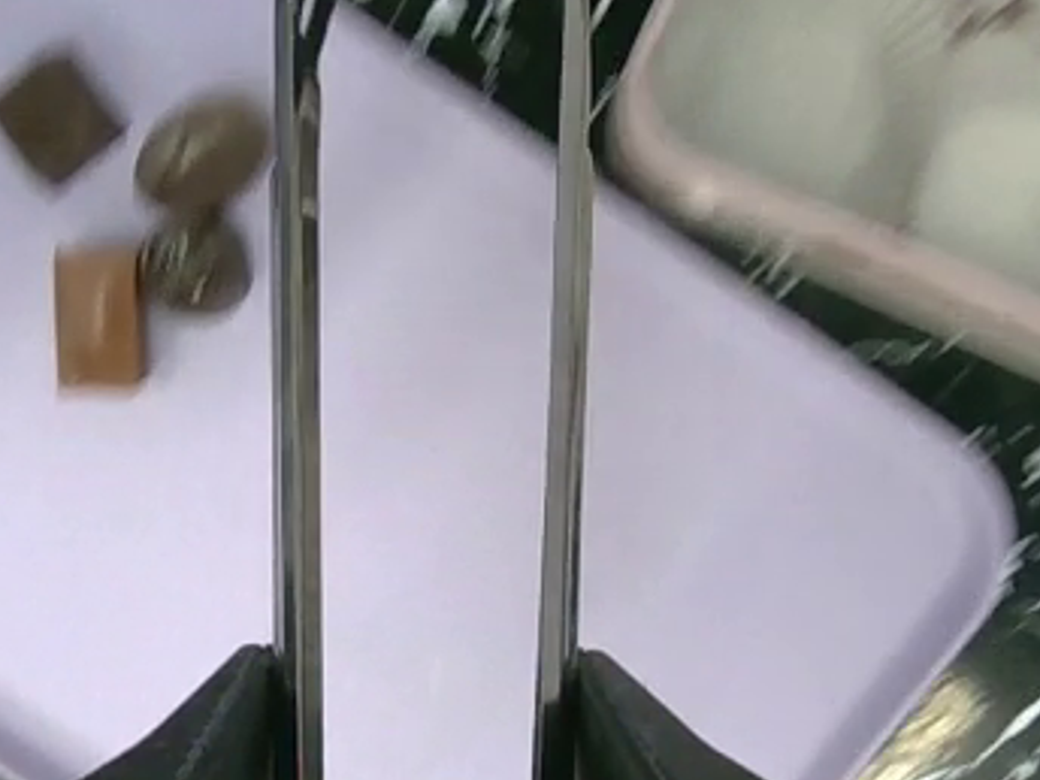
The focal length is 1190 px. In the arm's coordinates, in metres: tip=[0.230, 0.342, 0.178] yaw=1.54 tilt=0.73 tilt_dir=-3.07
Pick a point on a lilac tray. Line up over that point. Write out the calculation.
Lilac tray: pixel (16, 557)
Where the gripper would land: (489, 504)
Gap right in the image ≈ -0.132 m
Gap up in the image ≈ -0.015 m
Image right, in the arm's axes = (cos(yaw), sin(yaw)) = (cos(1.54), sin(1.54)) = (0.031, 1.000)
Image up, in the arm's axes = (-sin(yaw), cos(yaw)) = (-1.000, 0.031)
Move = gap right × image right + gap up × image up = -0.132 × (0.031, 1.000) + (-0.015) × (-1.000, 0.031) = (0.011, -0.132) m
Goal = tip + move = (0.230, 0.342) + (0.011, -0.132) = (0.241, 0.210) m
Length of the move = √(0.011² + (-0.132)²) = 0.132 m
Lined up before the move (within 0.02 m)? 0.132 ≥ 0.02, so no
